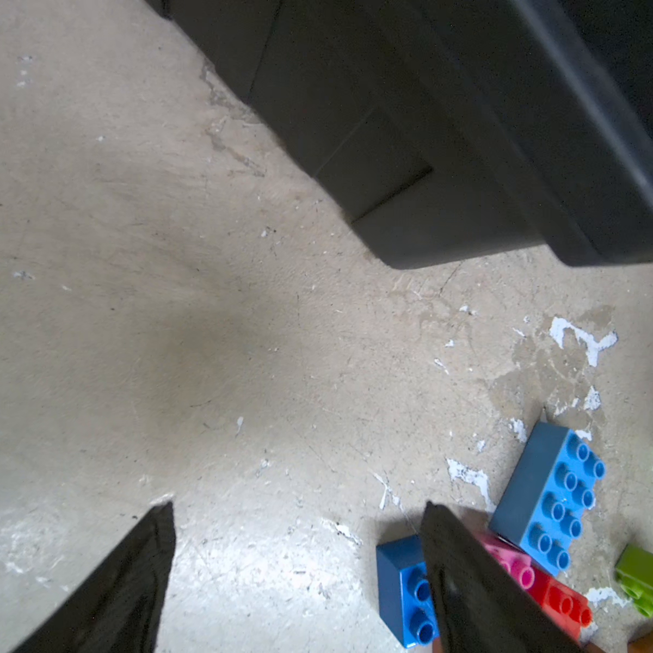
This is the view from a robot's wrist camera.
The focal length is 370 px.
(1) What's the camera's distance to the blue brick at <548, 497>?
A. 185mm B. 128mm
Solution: A.
